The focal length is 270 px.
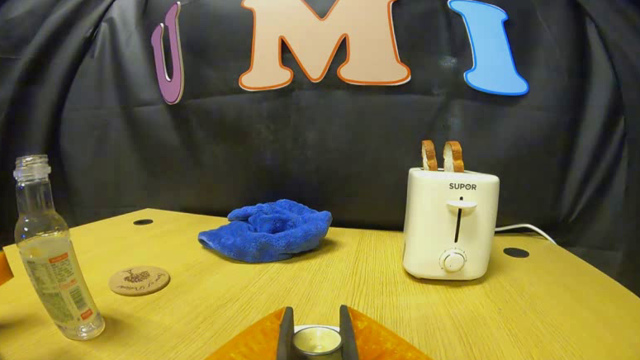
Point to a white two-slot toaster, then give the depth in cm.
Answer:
[450,226], 33.4 cm

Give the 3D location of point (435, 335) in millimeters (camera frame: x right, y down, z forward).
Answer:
(121, 180, 213)

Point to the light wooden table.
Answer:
[559,322]

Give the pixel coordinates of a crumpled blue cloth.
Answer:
(267,229)

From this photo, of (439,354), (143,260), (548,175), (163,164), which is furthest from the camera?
(163,164)

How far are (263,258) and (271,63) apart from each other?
479 mm

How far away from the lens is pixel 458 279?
0.33m

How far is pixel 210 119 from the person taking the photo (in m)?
0.61

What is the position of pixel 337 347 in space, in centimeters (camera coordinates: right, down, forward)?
(0.8, 9.0, 10.4)

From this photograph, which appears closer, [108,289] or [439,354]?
[439,354]

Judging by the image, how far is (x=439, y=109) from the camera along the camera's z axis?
0.53 m

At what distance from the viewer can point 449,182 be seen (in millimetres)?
331

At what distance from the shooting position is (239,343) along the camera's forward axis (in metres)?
0.09

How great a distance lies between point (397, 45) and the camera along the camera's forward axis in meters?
0.52

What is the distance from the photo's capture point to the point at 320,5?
52.3 centimetres

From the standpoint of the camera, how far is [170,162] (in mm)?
629

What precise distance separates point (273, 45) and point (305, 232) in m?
0.48

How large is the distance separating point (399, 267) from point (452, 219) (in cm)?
13.8

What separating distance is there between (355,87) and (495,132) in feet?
1.09

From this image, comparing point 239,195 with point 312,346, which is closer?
point 312,346
